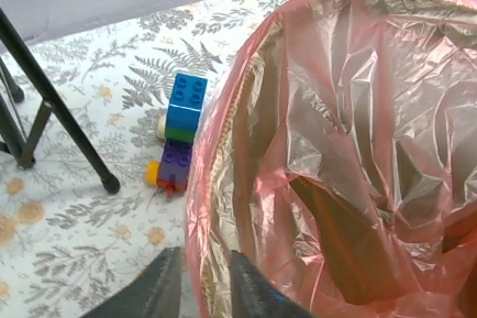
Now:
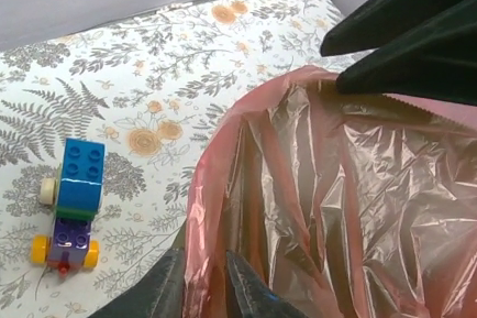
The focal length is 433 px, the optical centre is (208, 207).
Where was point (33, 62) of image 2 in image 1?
[162, 25]
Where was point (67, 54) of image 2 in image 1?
[191, 18]
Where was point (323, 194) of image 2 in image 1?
[354, 70]
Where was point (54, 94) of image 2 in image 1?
[177, 51]
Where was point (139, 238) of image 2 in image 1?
hidden
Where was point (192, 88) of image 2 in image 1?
hidden
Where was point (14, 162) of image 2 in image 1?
[140, 104]
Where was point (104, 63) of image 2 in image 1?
[222, 25]
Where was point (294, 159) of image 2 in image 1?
[330, 42]
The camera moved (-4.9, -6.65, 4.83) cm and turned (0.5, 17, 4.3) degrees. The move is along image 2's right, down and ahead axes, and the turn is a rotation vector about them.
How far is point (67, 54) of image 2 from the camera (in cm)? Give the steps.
In image 1: (191, 18)
Lens distortion: small
With the camera's turn undone = (191, 18) rotated by (-0.5, -17, -4.3) degrees = (42, 18)
Shift in y = 18 - 54 = -36 px
Pixels from centre = 18 - 207 = -189 px
Depth = (focal length * move down - pixels from centre * move ahead) / shift = (433 * (-6.65) - (-189) * 4.83) / (-36) = (-2879.45 - (-912.87)) / (-36) = -1966.58 / (-36) = 54.6 cm
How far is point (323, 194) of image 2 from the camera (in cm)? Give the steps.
In image 1: (354, 70)
Lens distortion: small
With the camera's turn undone = (354, 70) rotated by (-0.5, -17, -4.3) degrees = (210, 75)
Shift in y = 75 - 194 = -119 px
Pixels from centre = 75 - 207 = -132 px
Depth = (focal length * move down - pixels from centre * move ahead) / shift = (433 * (-6.65) - (-132) * 4.83) / (-119) = (-2879.45 - (-637.56)) / (-119) = -2241.89 / (-119) = 18.8 cm
